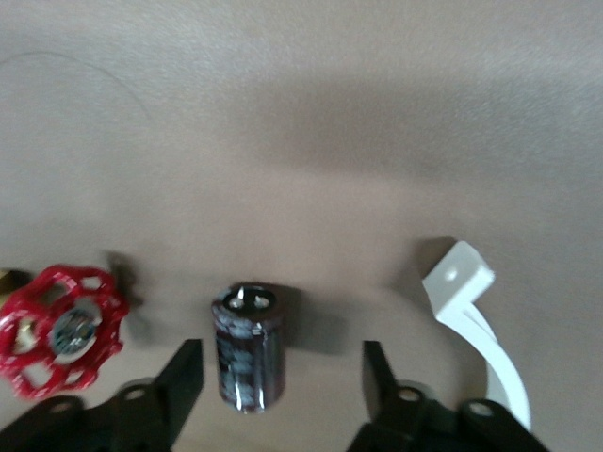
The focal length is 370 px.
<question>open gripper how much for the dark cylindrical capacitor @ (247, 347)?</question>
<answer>1.0 inches</answer>
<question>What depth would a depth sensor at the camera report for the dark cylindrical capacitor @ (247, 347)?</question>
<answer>5.2 inches</answer>
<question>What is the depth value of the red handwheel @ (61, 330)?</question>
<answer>5.2 inches</answer>
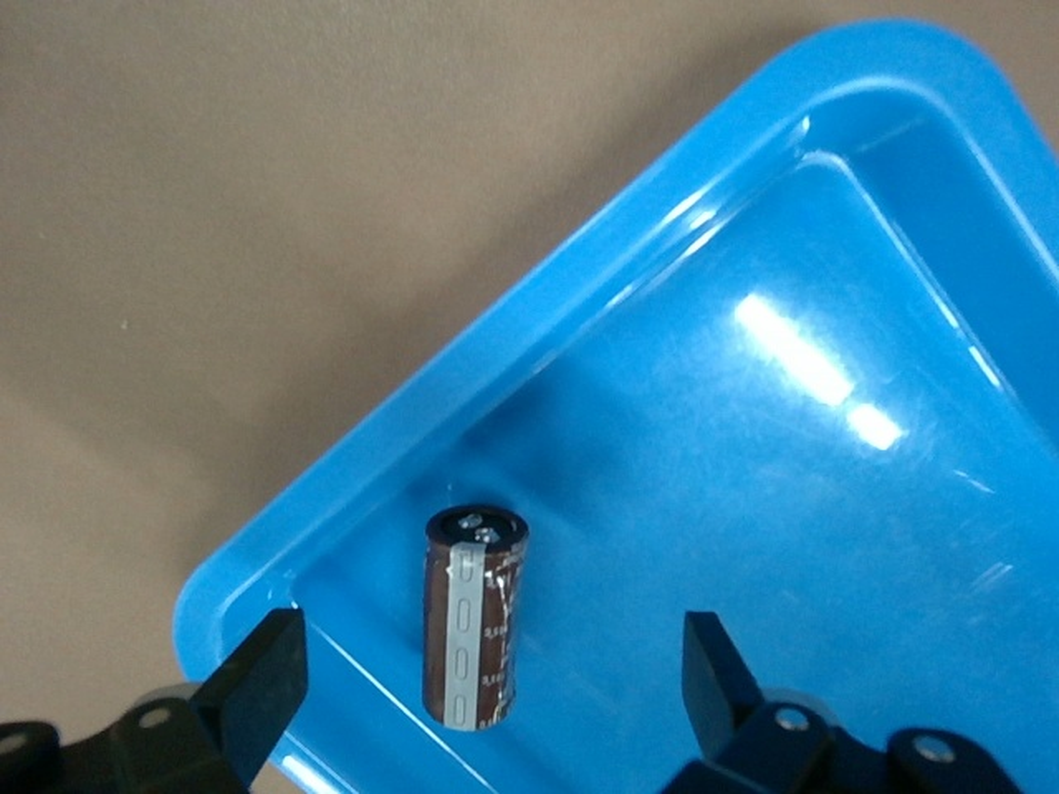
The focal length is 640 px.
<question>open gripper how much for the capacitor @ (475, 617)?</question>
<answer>1.0 inches</answer>
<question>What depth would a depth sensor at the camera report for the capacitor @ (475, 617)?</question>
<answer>6.9 inches</answer>
